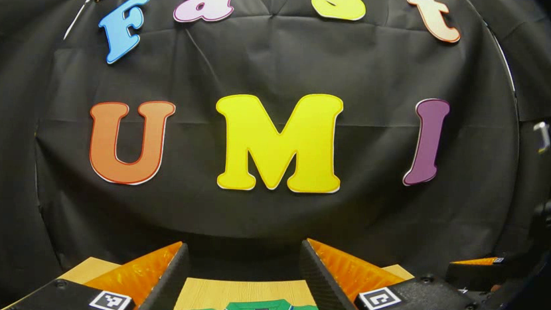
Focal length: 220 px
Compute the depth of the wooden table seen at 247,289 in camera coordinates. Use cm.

48.7

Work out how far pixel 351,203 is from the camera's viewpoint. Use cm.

57.3

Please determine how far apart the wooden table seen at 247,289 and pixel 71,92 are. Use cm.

93.5

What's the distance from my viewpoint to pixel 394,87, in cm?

55.4

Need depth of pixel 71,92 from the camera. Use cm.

45.0

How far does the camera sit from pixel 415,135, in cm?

55.8

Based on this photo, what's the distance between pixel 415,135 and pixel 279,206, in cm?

48.0

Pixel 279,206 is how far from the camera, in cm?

55.8

